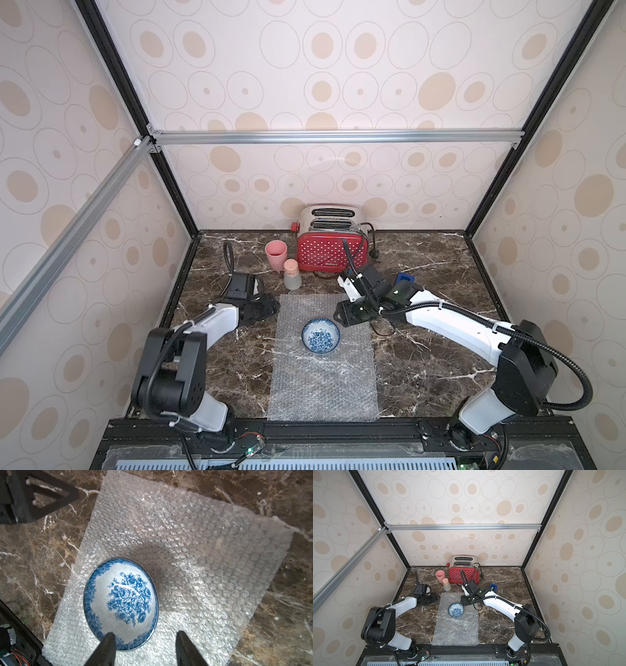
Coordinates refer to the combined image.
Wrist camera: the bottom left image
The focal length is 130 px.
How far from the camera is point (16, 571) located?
12.31 inches

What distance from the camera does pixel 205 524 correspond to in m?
0.205

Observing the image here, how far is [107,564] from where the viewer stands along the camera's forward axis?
18.8cm

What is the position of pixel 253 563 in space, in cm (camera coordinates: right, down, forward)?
(13.0, -0.7, 19.2)

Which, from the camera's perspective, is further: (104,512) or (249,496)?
(104,512)

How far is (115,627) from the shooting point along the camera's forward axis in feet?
0.678

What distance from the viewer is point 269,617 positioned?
0.189 meters

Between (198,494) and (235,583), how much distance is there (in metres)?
0.134

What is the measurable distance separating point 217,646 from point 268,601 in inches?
3.46

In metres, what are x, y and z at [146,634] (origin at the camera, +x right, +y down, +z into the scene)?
(-0.014, 0.081, 0.179)

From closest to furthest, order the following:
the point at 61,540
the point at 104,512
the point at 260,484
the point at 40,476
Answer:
the point at 40,476, the point at 260,484, the point at 104,512, the point at 61,540

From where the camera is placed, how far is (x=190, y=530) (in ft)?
0.690

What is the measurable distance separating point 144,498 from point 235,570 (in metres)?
0.178

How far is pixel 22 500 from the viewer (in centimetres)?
13.6

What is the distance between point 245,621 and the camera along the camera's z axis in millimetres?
195

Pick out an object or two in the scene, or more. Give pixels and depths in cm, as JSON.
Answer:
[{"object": "floral bowl", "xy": [120, 603], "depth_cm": 21.9}]

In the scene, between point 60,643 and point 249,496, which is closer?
point 249,496

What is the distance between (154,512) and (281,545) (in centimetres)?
17.8
